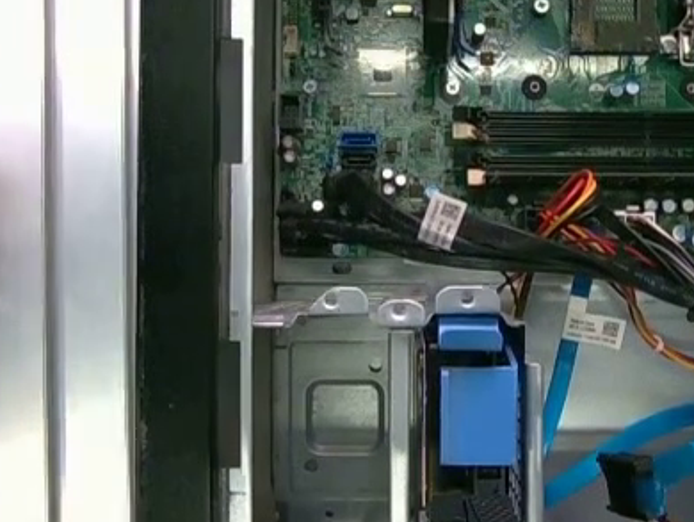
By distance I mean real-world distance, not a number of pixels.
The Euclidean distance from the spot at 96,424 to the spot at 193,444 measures 207 mm.
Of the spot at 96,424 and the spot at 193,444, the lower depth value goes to the spot at 193,444.
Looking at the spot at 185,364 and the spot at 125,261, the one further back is the spot at 125,261.
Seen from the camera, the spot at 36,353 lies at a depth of 364 mm.
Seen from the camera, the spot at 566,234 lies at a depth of 277 mm.
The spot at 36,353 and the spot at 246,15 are 246 mm apart.
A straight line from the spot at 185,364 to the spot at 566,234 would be 166 mm long.
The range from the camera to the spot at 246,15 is 183 mm.
